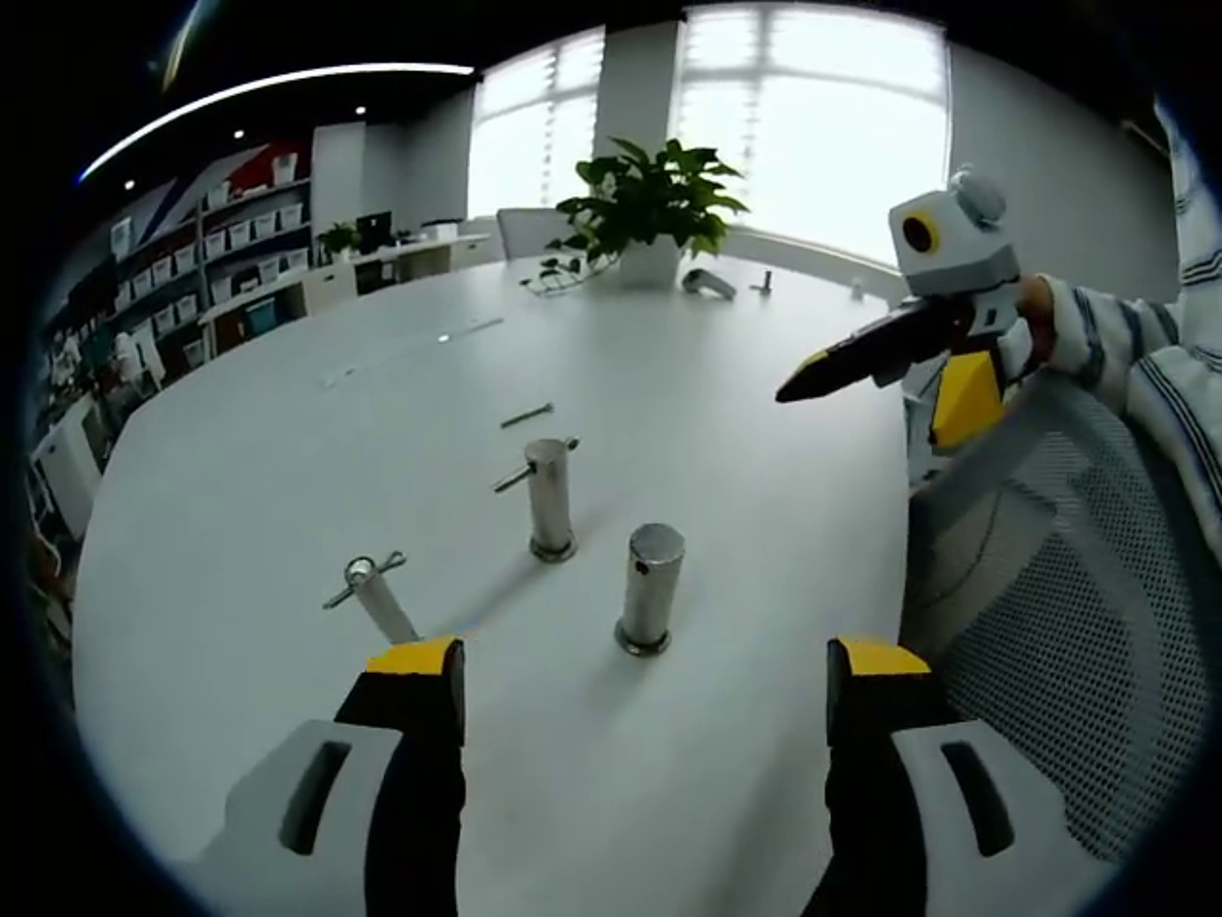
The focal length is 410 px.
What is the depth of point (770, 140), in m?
1.739
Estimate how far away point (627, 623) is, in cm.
16.8
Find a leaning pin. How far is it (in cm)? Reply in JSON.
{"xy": [377, 598], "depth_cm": 12.1}
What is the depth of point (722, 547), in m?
0.231
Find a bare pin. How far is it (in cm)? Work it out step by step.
Pixel: (650, 587)
Edge pixels: (627, 586), (675, 593)
Span in pixels = √((675 − 627)² + (593 − 586)²) = 49 px
Physical span ≈ 1.8 cm
Distance = focal length × physical span / span in pixels = 410 × 1.8 / 49 = 15.1 cm
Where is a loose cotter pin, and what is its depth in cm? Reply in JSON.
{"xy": [529, 413], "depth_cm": 33.4}
